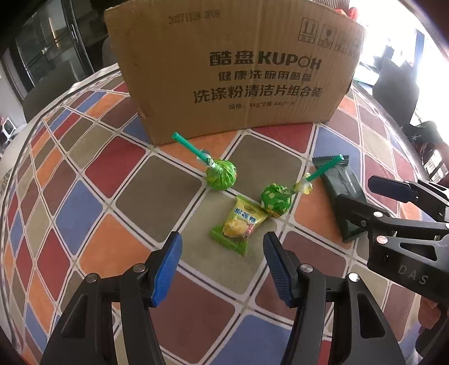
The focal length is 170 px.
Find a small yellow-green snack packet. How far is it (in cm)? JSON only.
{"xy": [247, 214], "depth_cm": 12.5}
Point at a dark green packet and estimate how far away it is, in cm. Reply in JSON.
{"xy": [339, 179], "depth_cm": 14.0}
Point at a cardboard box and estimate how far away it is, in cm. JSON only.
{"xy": [203, 66], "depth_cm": 10.3}
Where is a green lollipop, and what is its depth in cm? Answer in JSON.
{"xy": [220, 173], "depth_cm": 13.1}
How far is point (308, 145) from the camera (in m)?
0.17
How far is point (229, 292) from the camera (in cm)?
11.2
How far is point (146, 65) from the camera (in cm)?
8.9
